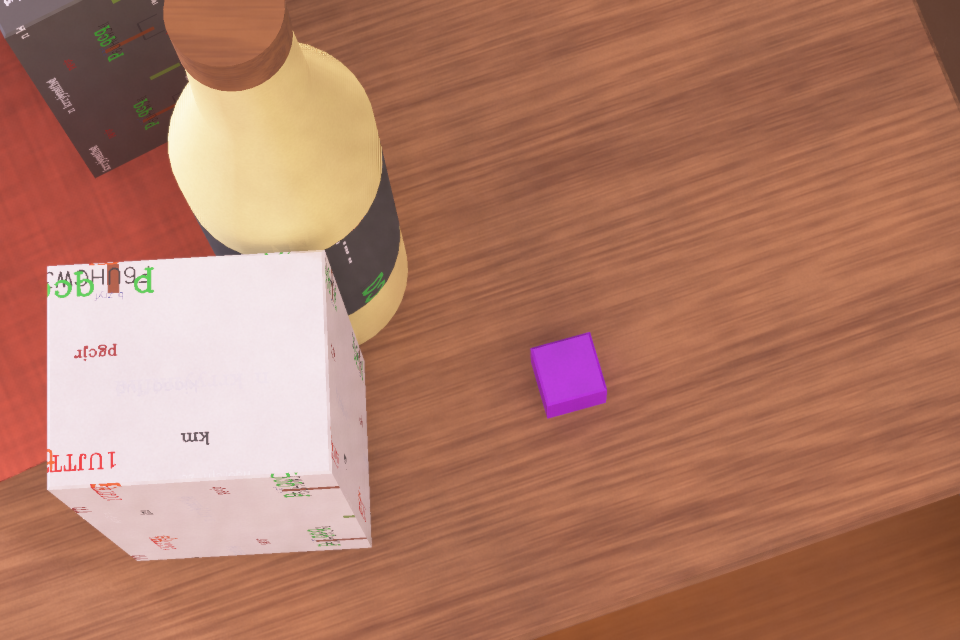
Give the depth of the bottle near 283,151 relative to the camera.
[1] 43.0 in [2] 80.5 in [3] 22.9 in
[3] 22.9 in
Give the depth of the box near 208,405 relative to the camera.
[1] 41.5 in [2] 23.8 in [3] 13.6 in [4] 7.8 in
[2] 23.8 in
Give the depth of the point at 122,462 relative to the camera.
[1] 23.6 in [2] 47.1 in [3] 93.8 in
[1] 23.6 in
Give the depth of the point at 181,430 relative to the camera.
[1] 23.7 in [2] 15.0 in [3] 37.3 in [4] 58.8 in
[1] 23.7 in
Give the depth of the cube near 568,375 relative to the camera.
[1] 12.8 in [2] 28.4 in [3] 19.1 in [4] 42.2 in
[2] 28.4 in
Give the depth of the point at 160,563 relative to the camera.
[1] 28.7 in [2] 51.9 in
[1] 28.7 in
Tell me the distance from the viewpoint to the point at 350,122.
[1] 23.7 in [2] 14.1 in
[1] 23.7 in
